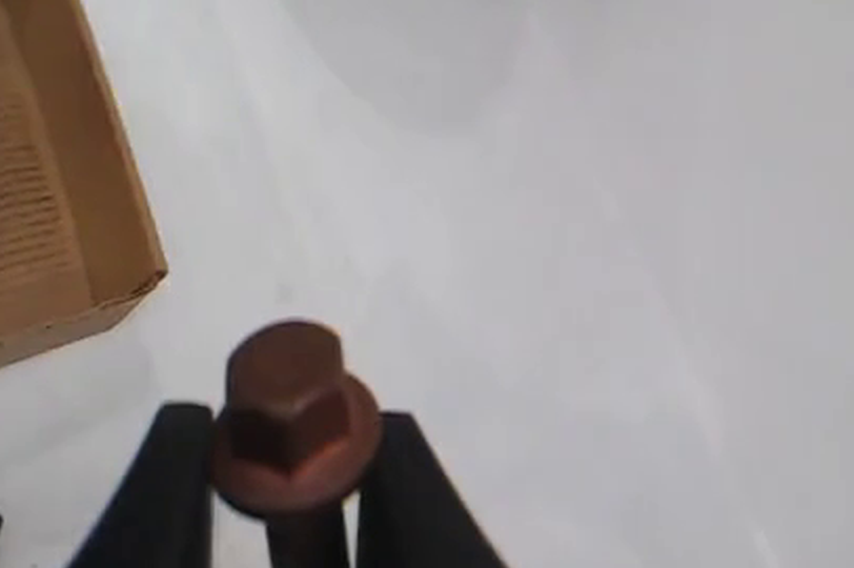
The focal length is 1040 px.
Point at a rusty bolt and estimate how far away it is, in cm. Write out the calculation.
Pixel: (299, 423)
Endpoints: (292, 512), (305, 323)
Apparent size = √((305 − 292)² + (512 − 323)²) = 189 px
True size ≈ 1.9 cm
Distance from the camera = focal length × true size ÷ apparent size = 1040 × 1.9 ÷ 189 = 10.5 cm
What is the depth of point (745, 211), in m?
0.626
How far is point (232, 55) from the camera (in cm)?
50.2
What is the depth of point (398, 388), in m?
0.459
